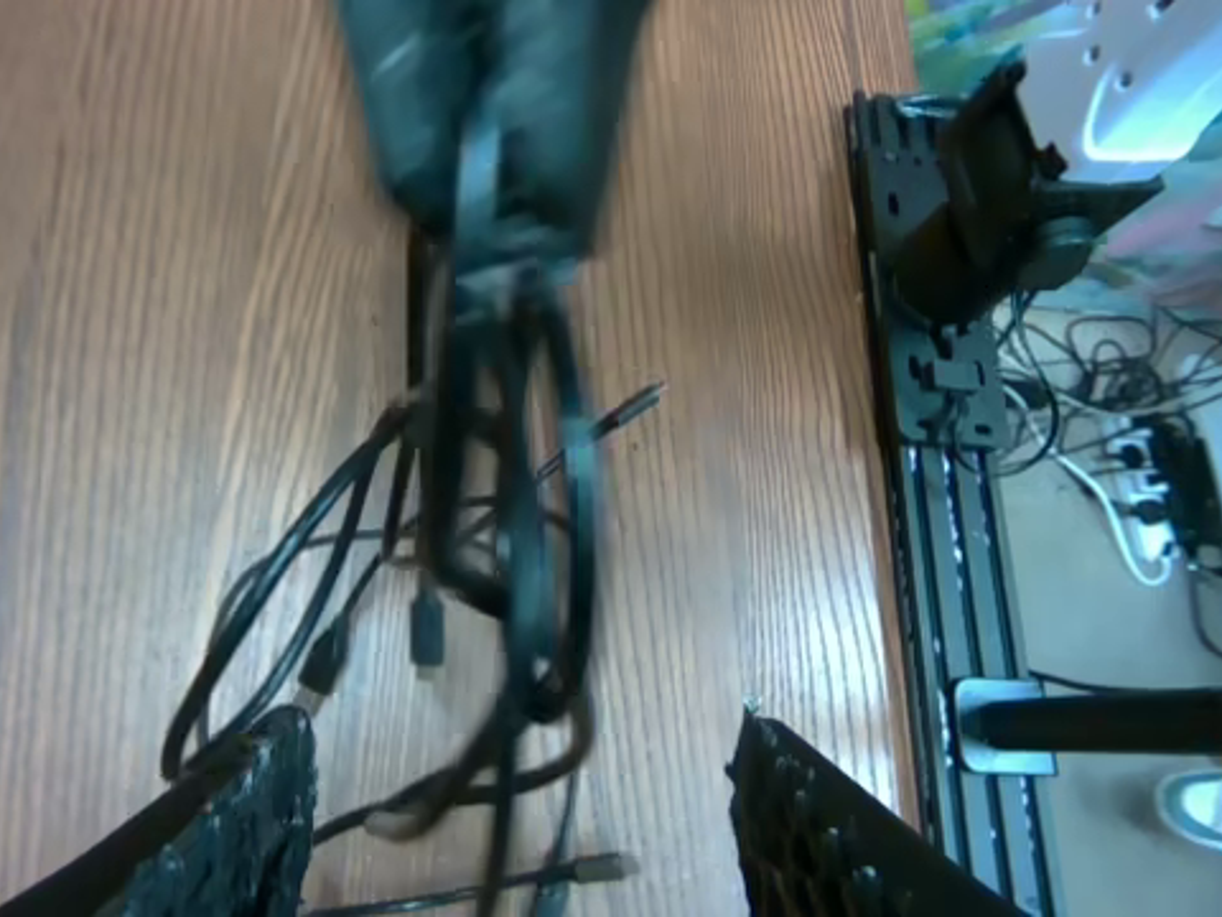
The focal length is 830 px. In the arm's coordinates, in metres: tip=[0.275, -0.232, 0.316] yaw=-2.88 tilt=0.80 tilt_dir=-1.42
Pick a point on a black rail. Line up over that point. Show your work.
Black rail: at (945, 510)
Going straight down, the gripper lands at: (454, 749)
Gap right in the picture ≈ 0.263 m
Gap up in the picture ≈ 0.127 m
Picture right, in the arm's axes = (cos(yaw), sin(yaw)) = (cos(-2.88), sin(-2.88)) = (-0.966, -0.259)
Picture up, in the arm's axes = (-sin(yaw), cos(yaw)) = (0.259, -0.966)
Move = gap right × picture right + gap up × picture up = 0.263 × (-0.966, -0.259) + 0.127 × (0.259, -0.966) = (-0.221, -0.191) m
Target = tip + move = (0.275, -0.232) + (-0.221, -0.191) = (0.054, -0.423) m
Length of the move = √((-0.221)² + (-0.191)²) = 0.292 m
Lined up already (within 0.02 m)? 0.292 ≥ 0.02, so no
